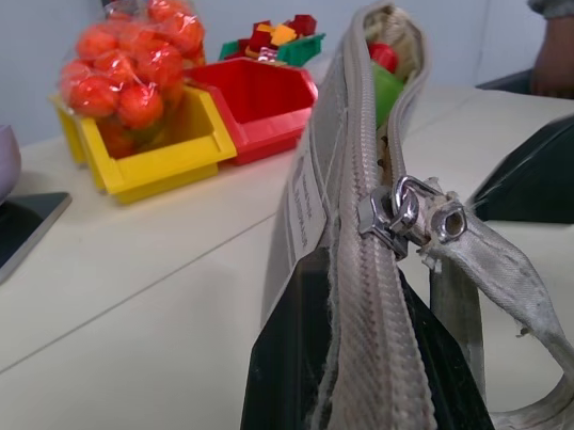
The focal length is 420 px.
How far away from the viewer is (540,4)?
0.771 meters

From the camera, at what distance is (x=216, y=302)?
0.819 feet

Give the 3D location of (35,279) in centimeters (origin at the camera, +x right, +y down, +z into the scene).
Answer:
(-17.2, 4.4, 29.0)

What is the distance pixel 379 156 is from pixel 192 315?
0.177 metres

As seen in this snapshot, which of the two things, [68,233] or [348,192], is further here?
[68,233]

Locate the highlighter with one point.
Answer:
(387,91)

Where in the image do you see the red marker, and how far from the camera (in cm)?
(385, 57), 14.4 cm

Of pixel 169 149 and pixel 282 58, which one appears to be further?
pixel 282 58

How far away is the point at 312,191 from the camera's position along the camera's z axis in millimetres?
125

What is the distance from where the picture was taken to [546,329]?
2.72 inches

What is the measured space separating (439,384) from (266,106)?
1.622ft

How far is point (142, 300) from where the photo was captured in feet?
0.846

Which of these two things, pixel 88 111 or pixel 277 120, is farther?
pixel 277 120

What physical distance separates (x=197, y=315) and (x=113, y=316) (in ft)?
0.167

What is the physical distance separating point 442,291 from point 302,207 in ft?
0.185

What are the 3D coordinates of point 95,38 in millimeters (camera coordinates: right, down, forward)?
(-168, -155, 377)

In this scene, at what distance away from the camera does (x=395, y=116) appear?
0.356 ft

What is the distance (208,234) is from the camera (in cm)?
32.4

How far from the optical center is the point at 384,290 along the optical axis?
65 millimetres
